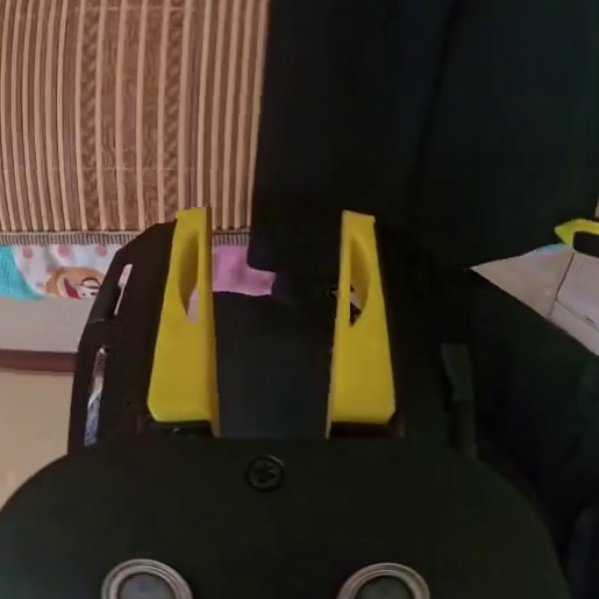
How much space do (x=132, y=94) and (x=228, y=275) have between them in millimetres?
133

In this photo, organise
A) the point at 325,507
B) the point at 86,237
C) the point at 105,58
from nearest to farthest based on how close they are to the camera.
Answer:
the point at 325,507 < the point at 105,58 < the point at 86,237

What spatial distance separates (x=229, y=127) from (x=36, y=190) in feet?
0.403

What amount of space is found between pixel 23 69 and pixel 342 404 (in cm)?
21.3

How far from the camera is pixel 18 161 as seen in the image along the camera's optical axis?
131 mm

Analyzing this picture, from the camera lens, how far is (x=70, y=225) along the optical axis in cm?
16.3

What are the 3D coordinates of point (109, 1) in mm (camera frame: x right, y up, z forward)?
(-100, 146, 101)

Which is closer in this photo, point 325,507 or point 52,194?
point 325,507

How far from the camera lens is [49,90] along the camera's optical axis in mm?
117

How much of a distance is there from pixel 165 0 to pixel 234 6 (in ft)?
0.125

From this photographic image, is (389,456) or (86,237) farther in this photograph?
(86,237)

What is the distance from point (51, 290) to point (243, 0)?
0.741 feet

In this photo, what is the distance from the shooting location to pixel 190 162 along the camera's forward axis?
0.166 m

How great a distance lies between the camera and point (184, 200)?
0.177 meters

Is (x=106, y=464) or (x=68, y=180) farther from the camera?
(x=68, y=180)

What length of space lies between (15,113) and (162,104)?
0.292ft

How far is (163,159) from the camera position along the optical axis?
160mm

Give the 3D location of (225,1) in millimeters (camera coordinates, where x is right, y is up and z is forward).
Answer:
(-39, 153, 119)

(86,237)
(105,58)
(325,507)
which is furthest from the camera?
(86,237)

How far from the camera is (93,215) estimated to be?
0.165 m

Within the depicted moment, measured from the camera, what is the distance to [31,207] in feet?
0.488

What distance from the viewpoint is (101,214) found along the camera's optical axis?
16.6 centimetres

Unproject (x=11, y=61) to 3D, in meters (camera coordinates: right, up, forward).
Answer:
(-0.159, 0.116, 0.099)
